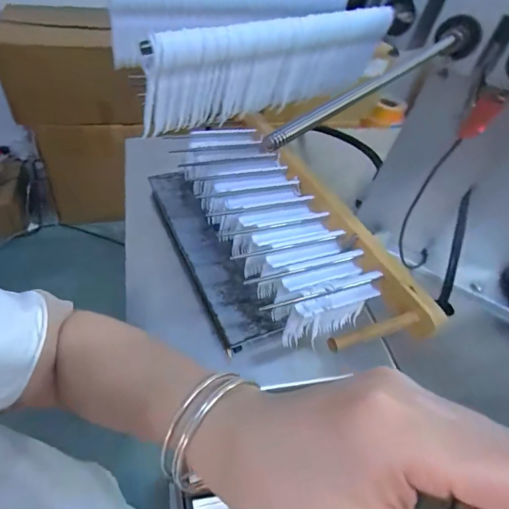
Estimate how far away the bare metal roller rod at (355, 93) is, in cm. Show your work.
Edges: (263, 147), (460, 35)
Physical span: about 13.0 cm
Apparent span = sqrt((460 - 263)^2 + (147 - 35)^2) = 227 px
Focal length: about 380 px
Depth = focal length * physical span / apparent span = 380 * 13.0 / 227 = 21.8 cm
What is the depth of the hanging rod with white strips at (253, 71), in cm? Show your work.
Edges: (143, 55), (392, 23)
Physical span: about 18.7 cm
Apparent span = sqrt((392 - 143)^2 + (55 - 23)^2) = 251 px
Depth = focal length * physical span / apparent span = 380 * 18.7 / 251 = 28.3 cm
